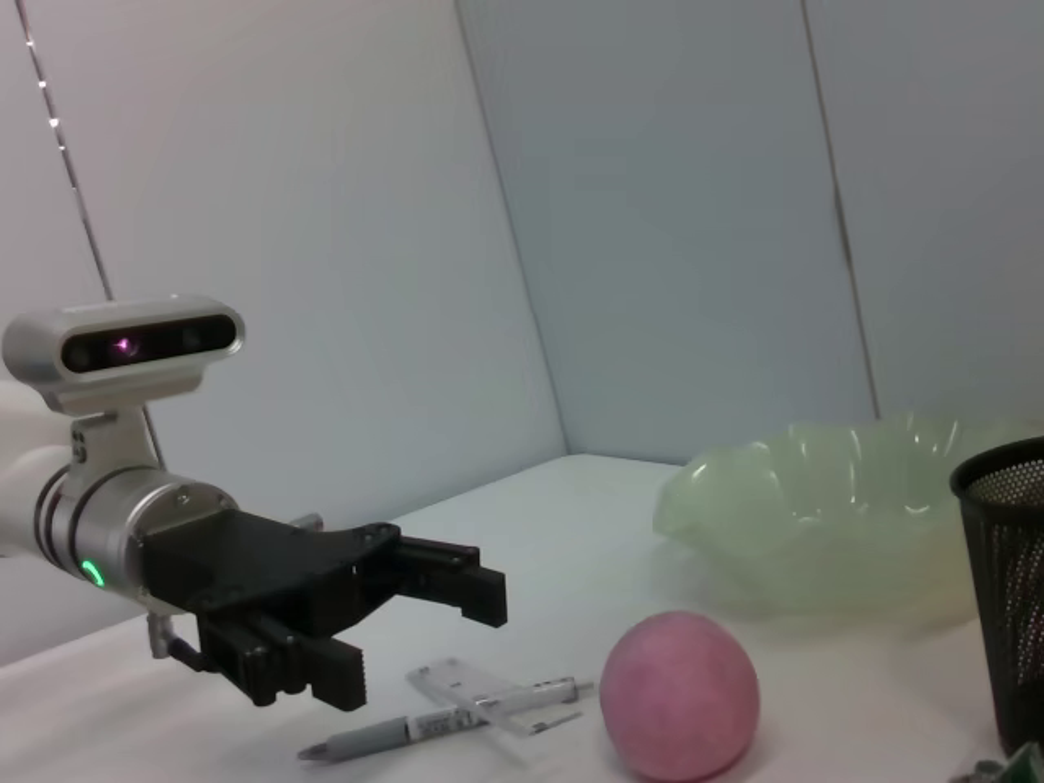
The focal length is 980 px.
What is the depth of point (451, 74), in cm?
96.3
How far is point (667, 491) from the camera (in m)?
0.63
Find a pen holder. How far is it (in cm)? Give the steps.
Position in the image: (999, 485)
Endpoints: (997, 449), (997, 725)
Span in the image = 725 - 449 = 276 px
True span ~ 10.2 cm
Distance = focal length * true span / span in the image = 980 * 10.2 / 276 = 36.2 cm
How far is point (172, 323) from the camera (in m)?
0.42
